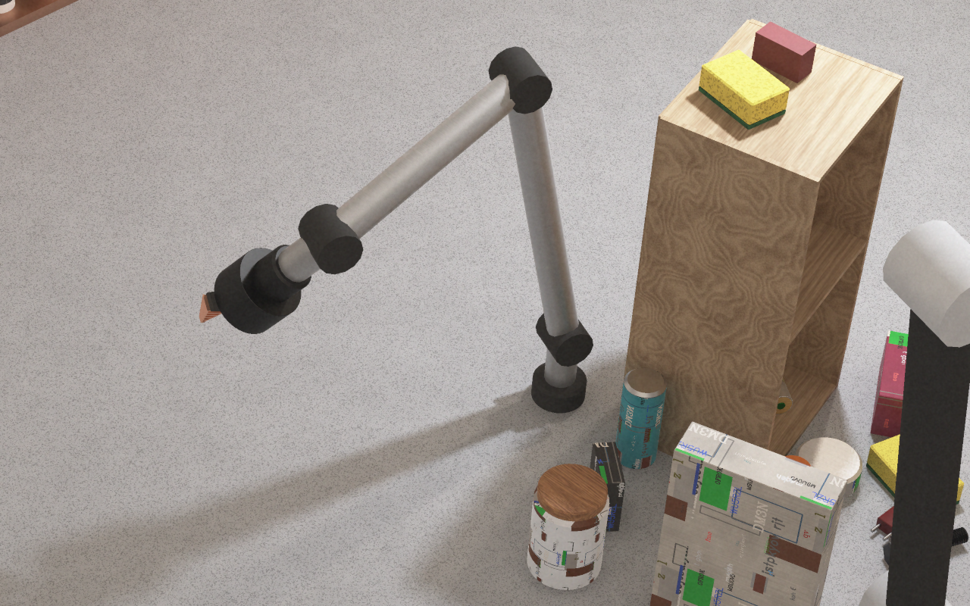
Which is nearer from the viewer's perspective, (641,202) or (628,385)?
(628,385)

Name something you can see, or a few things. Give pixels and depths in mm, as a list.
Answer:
- sponge (743, 89): 2811 mm
- block (783, 52): 2877 mm

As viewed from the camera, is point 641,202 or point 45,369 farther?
point 641,202

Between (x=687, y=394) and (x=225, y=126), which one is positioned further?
(x=225, y=126)

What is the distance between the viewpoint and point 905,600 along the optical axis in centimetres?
269.3

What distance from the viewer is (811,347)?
3.22 meters

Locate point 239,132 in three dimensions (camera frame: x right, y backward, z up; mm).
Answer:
(-353, -3569, 245)

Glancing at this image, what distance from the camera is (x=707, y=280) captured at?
292.8 cm

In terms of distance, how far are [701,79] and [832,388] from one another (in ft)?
1.87

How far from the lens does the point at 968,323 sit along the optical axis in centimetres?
235.5

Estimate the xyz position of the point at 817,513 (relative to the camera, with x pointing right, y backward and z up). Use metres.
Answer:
(0.361, -2.698, -0.230)

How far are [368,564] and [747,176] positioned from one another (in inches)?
25.71

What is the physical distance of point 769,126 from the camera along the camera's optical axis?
2.82 meters

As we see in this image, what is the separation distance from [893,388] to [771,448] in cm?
17.3

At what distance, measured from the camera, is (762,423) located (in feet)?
9.89

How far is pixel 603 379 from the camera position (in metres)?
3.23

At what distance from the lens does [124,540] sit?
9.767 feet

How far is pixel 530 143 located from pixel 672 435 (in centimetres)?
47.1
